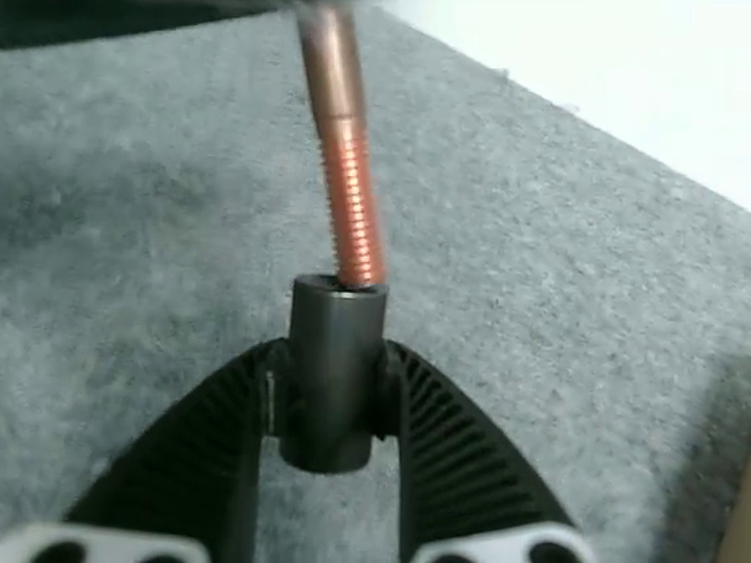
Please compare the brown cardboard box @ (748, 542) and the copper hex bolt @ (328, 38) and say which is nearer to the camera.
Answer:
the copper hex bolt
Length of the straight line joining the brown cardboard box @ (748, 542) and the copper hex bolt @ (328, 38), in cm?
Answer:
approximately 21.7 centimeters
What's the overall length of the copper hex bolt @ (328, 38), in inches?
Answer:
approximately 2.1 inches
